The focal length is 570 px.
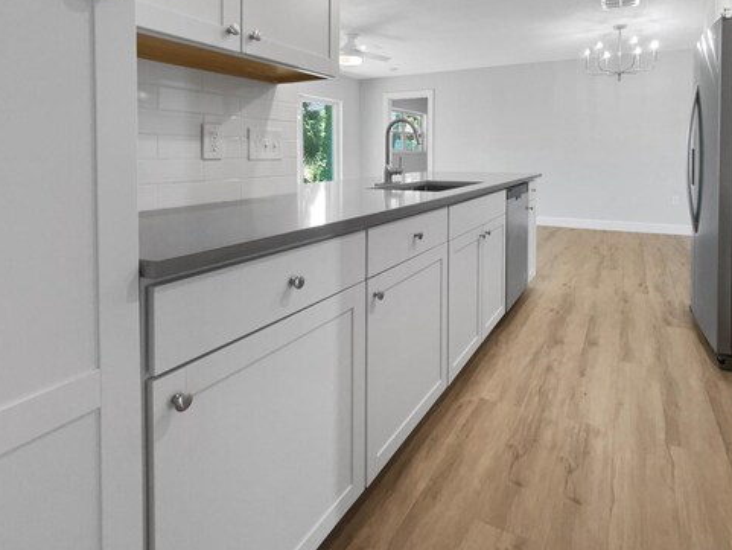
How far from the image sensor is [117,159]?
2.49 ft

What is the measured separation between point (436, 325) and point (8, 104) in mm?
1589

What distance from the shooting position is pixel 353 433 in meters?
1.45

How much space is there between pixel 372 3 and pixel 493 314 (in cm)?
347

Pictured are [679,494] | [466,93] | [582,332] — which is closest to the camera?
[679,494]

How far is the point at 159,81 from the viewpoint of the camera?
1.63 meters

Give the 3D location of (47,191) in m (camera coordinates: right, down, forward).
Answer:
(-0.38, -0.10, 0.68)

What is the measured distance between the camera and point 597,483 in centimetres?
177

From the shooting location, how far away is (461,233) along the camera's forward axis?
7.61 feet

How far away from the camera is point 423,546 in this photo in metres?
1.50

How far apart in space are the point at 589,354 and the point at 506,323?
2.03 feet

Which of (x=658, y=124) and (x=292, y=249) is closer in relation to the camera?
(x=292, y=249)

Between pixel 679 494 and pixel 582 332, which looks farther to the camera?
pixel 582 332

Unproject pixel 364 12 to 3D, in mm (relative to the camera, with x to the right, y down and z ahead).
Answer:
(-11, -2541, 5418)

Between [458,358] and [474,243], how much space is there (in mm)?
529

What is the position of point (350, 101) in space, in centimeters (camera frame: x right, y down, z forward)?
(-25, -294, 951)

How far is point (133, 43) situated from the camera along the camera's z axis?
0.77m

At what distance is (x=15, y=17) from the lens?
0.64m

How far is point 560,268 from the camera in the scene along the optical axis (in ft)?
17.0

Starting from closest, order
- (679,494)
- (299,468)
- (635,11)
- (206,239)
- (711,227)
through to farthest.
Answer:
(206,239) < (299,468) < (679,494) < (711,227) < (635,11)

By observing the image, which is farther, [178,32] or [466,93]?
[466,93]

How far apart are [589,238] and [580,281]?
255cm

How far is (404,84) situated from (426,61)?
129 cm
